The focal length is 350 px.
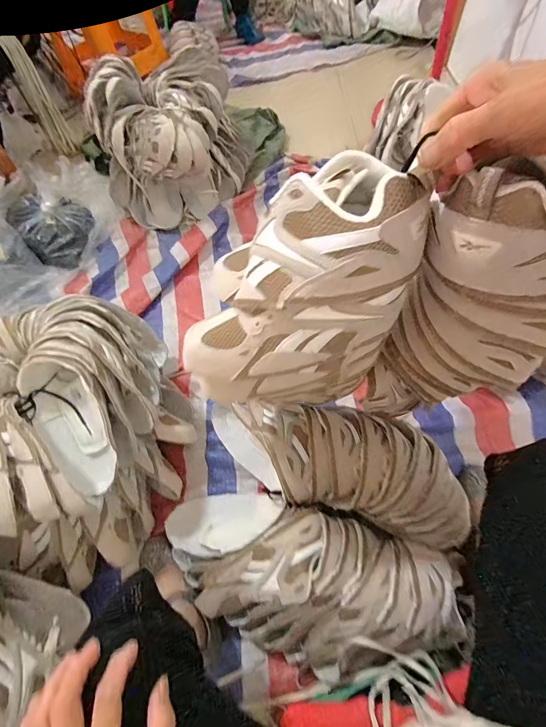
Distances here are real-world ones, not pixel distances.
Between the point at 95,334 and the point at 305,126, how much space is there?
1.273 m

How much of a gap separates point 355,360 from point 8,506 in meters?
0.526

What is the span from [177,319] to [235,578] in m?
0.646

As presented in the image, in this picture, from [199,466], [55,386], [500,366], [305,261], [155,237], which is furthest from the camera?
[155,237]

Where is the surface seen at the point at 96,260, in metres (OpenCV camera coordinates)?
(-0.537, -0.315, 1.061)

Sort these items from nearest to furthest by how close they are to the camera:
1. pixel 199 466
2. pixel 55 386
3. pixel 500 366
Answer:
pixel 500 366
pixel 55 386
pixel 199 466

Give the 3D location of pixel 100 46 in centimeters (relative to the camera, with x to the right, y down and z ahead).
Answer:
(-67.4, -124.4, 136.5)

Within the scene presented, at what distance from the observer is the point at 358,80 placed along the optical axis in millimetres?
1521

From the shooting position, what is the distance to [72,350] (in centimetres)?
57.8

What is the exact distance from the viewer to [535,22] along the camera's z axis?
3.206 feet

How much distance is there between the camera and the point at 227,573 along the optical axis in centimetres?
55.5

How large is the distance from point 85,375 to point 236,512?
0.387 meters

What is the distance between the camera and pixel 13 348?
707mm

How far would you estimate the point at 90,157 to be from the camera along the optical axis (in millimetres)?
1301

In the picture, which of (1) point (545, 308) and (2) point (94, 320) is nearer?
(1) point (545, 308)

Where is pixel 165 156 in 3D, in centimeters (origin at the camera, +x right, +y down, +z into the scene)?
(-28.9, -55.4, 93.4)

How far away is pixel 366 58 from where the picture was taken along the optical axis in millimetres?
1562

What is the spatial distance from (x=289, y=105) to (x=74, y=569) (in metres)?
1.766

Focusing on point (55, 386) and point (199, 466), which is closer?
point (55, 386)

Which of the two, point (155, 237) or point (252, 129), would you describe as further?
point (252, 129)

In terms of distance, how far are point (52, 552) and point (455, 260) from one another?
75.1cm

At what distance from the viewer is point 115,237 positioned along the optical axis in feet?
3.660

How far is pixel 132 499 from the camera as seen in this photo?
2.135 ft
